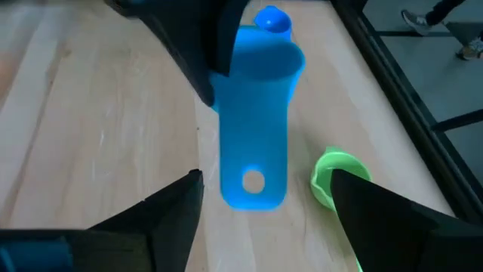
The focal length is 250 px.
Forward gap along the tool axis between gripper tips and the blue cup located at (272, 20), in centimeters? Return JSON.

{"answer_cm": 36.9}

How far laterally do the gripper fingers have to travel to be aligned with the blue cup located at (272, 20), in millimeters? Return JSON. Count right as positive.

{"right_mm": 42}

